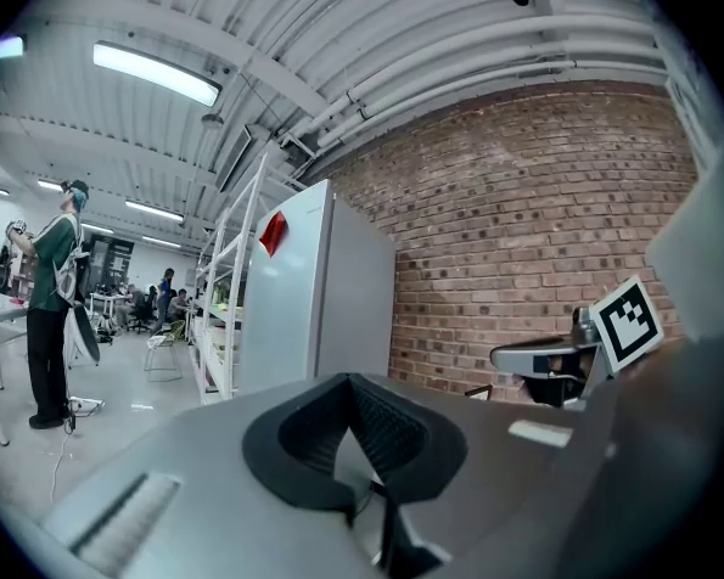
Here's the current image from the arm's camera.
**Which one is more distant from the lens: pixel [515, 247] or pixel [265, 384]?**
Pixel [515, 247]

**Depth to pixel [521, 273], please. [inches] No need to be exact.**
Around 26in

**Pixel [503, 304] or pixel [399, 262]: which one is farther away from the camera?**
Pixel [399, 262]

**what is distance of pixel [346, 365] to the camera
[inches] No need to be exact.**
Around 24in

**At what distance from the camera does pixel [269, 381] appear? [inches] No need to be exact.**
Around 21in

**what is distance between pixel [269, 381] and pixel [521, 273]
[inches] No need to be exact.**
Around 42in

